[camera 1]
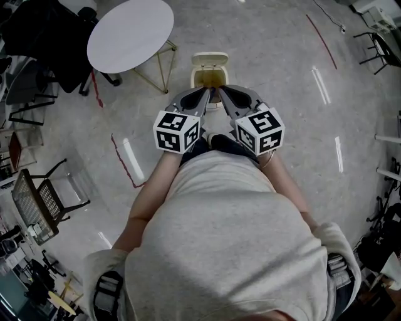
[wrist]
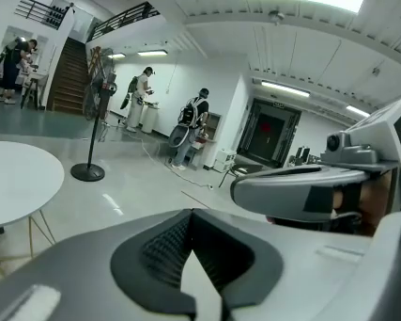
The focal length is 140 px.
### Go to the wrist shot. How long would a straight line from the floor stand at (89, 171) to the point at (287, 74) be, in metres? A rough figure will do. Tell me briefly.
Close to 4.5m.

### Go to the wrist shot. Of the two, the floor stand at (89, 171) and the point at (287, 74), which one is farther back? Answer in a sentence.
It's the point at (287, 74).

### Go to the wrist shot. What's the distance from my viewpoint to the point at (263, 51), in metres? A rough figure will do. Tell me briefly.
Close to 2.4m.

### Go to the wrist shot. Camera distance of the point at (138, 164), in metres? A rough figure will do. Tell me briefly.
Somewhere near 2.3m.

